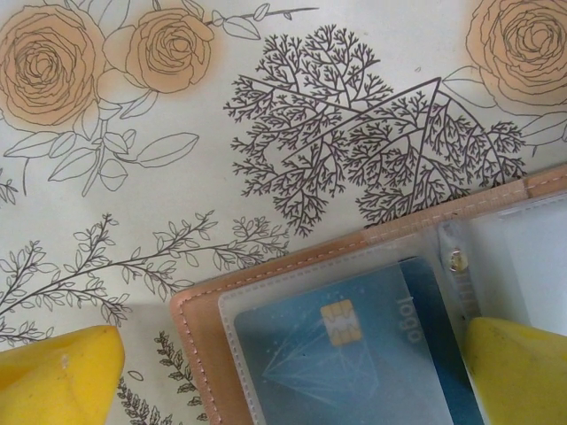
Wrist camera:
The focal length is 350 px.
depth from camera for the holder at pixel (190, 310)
about 10.2 cm
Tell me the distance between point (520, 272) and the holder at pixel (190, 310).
about 9.4 cm
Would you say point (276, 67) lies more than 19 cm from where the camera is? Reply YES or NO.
NO
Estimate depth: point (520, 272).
about 9.4 cm
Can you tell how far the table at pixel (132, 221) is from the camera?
about 10.6 cm
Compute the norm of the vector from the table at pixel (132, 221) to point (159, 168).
about 1.8 cm
